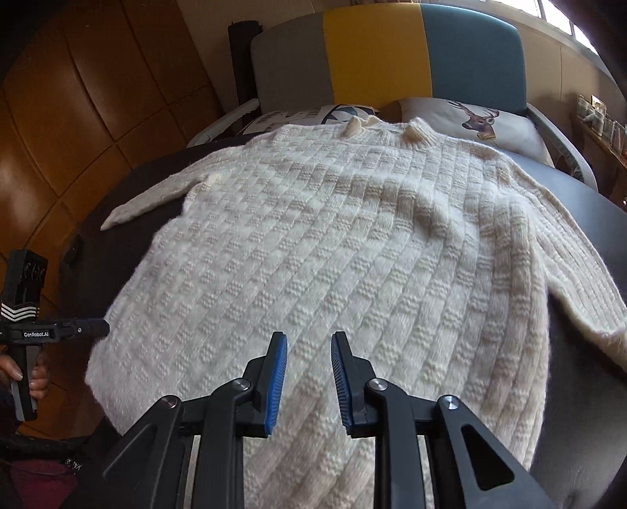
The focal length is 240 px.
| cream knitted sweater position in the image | <333, 243> |
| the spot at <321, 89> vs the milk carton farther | no milk carton in this image |
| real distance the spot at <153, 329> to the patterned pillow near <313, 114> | 78.8cm |
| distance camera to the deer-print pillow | 45.3cm |
